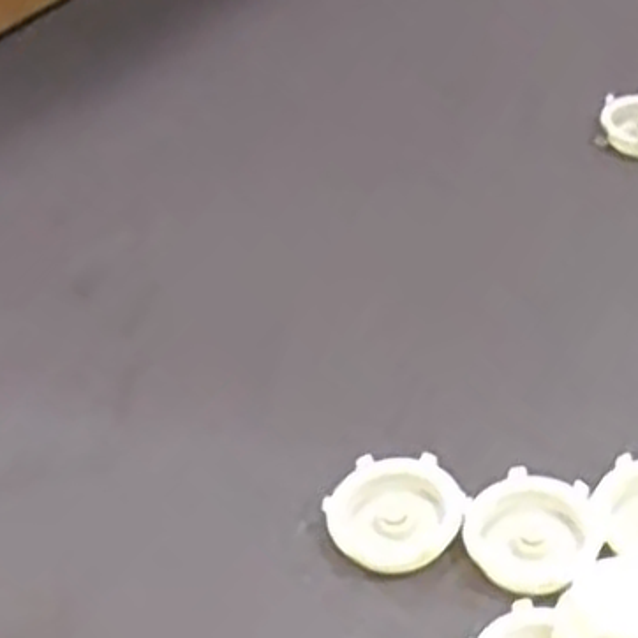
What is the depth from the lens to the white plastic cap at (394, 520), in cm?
52.1
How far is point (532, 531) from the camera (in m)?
0.502
